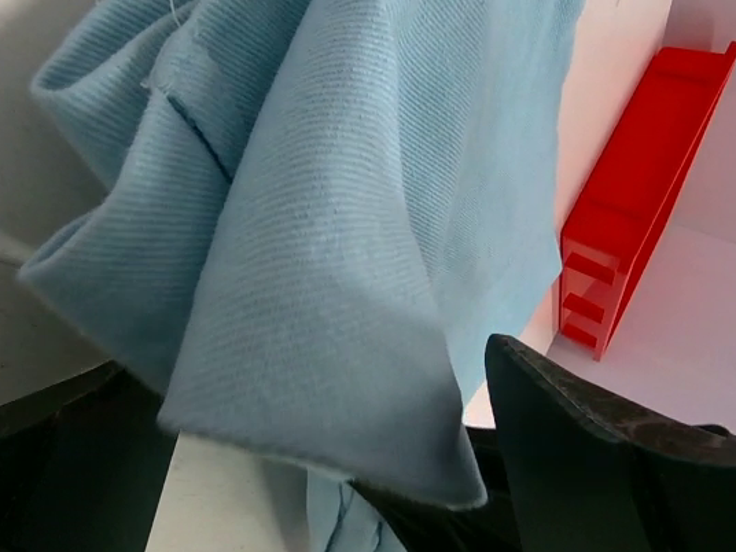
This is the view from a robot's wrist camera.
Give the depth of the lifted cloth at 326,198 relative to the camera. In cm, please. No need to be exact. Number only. 9
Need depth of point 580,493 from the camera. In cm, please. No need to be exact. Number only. 9
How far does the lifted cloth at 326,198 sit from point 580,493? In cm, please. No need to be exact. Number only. 6
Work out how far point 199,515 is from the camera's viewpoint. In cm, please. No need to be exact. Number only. 20
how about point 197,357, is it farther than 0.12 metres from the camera No
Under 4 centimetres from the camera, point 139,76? No
